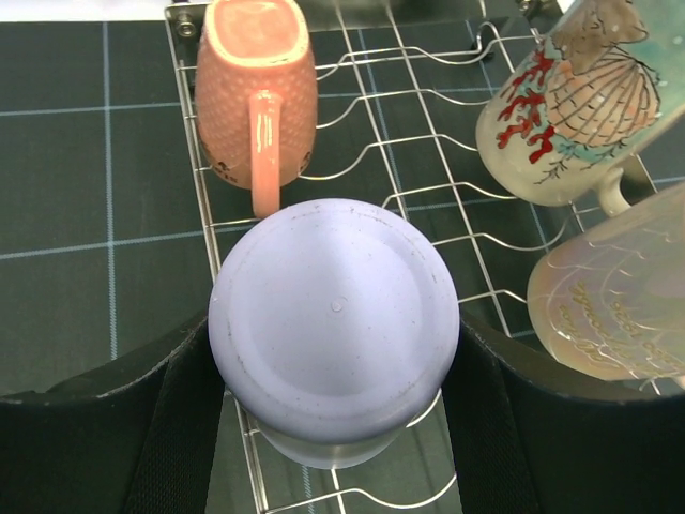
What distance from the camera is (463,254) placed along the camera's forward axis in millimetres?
317

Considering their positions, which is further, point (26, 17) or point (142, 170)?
point (26, 17)

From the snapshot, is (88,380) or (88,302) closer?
(88,380)

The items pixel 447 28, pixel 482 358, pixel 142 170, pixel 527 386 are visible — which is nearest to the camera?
pixel 527 386

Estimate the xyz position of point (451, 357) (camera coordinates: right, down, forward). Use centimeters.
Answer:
(2.7, 2.5, 10.7)

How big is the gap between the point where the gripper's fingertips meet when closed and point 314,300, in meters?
0.044

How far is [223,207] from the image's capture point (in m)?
0.298

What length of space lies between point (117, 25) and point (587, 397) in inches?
16.00

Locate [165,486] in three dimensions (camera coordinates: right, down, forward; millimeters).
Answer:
(-38, 48, 88)

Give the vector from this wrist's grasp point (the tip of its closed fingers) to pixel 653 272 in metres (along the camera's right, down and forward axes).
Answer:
(0.132, -0.013, 0.023)

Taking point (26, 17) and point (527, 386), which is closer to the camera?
point (527, 386)

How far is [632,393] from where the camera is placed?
70 mm

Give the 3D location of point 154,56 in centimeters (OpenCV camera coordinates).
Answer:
(-15.0, -16.1, 33.0)

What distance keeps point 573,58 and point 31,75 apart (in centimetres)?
36.1

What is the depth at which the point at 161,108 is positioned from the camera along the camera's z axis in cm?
31.5

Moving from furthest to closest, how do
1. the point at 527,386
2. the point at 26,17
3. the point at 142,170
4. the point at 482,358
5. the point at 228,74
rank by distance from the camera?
the point at 26,17
the point at 142,170
the point at 228,74
the point at 482,358
the point at 527,386

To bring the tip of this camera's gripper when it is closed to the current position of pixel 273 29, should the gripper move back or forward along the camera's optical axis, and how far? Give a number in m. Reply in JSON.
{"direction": "forward", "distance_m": 0.032}

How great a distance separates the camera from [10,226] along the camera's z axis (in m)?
0.270

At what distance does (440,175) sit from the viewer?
33.7 cm

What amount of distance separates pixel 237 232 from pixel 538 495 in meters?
0.251

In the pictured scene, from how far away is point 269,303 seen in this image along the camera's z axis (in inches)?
4.19

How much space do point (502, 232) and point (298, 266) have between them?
25.9 centimetres

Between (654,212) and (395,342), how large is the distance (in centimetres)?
15.0

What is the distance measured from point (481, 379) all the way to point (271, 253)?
0.203 feet

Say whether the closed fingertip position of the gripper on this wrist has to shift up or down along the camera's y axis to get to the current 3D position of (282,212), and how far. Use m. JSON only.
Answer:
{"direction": "up", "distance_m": 0.031}

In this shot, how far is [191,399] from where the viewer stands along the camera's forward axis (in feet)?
0.340

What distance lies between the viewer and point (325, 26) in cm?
30.8
